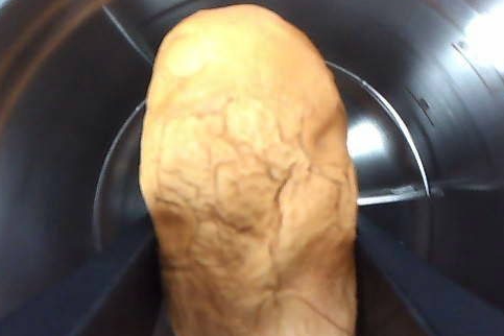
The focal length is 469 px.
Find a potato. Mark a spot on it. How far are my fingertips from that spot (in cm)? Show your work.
Where the fingertips would meet: pixel (256, 219), depth: about 12.3 cm
Potato: pixel (250, 183), depth: about 8.9 cm
Forward = object depth - fingertip depth = 8.9 - 12.3 = -3.4 cm
Right of the fingertips: about -0.1 cm
Down from the fingertips: about -1.5 cm
Distance = sqrt(forward^2 + right^2 + down^2) = sqrt((-3.4)^2 + (-0.1)^2 + (-1.5)^2) = 3.7 cm
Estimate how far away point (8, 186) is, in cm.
12.5
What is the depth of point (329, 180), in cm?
9.5
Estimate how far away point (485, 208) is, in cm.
13.2
